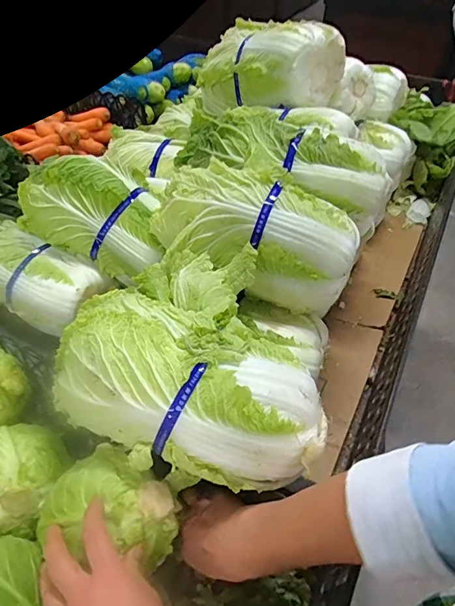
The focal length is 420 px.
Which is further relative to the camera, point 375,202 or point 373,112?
point 373,112

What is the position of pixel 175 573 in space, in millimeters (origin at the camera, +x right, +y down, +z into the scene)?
(-60, 313, 481)

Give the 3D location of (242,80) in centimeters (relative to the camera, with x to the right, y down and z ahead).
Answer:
(3.2, -46.9, 87.4)

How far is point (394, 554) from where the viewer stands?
0.941 feet

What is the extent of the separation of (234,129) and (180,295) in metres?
0.313

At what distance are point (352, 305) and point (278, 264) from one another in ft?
0.977

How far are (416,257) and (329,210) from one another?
1.209ft

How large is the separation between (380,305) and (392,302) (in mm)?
22

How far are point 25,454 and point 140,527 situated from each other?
0.546ft

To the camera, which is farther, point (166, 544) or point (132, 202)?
point (132, 202)

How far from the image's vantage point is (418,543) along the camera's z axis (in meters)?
0.278

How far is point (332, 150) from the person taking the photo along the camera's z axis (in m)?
0.616

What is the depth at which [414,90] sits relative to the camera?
43.40 inches

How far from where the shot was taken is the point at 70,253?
0.684 m

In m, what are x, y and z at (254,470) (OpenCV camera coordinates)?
(0.026, 0.162, 0.402)

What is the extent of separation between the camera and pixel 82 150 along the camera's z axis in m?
1.121

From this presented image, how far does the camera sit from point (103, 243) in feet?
2.128

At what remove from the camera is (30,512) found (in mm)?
458

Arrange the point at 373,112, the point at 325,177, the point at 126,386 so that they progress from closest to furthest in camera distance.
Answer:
the point at 126,386, the point at 325,177, the point at 373,112

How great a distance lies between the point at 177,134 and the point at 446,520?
38.09 inches

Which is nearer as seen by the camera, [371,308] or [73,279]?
[73,279]

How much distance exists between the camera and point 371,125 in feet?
3.311

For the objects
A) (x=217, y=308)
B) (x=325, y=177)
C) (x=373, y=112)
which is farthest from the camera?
(x=373, y=112)
